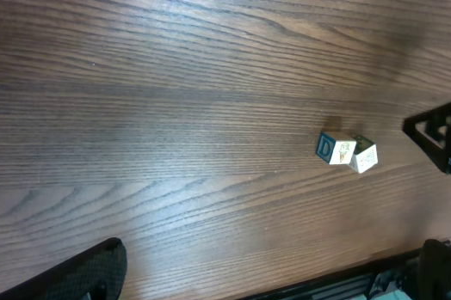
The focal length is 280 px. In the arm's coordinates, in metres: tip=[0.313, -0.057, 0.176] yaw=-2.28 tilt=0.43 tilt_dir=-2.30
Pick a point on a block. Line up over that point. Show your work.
Block: at (336, 145)
Spot straight below the gripper: (178, 106)
Error right in the picture ≈ 0.158 m
Error up in the picture ≈ -0.055 m
Picture right, in the arm's axes = (cos(yaw), sin(yaw)) = (cos(-2.28), sin(-2.28)) = (-0.651, -0.759)
Picture up, in the arm's axes = (-sin(yaw), cos(yaw)) = (0.759, -0.651)
Move = error right * picture right + error up * picture up = 0.158 * (-0.651, -0.759) + (-0.055) * (0.759, -0.651) = (-0.145, -0.084) m
Goal = tip + move = (0.313, -0.057) + (-0.145, -0.084) = (0.168, -0.141) m
Distance to move = sqrt((-0.145)^2 + (-0.084)^2) = 0.168 m
Lined up before moving (within 0.02 m)? 0.168 >= 0.02, so no
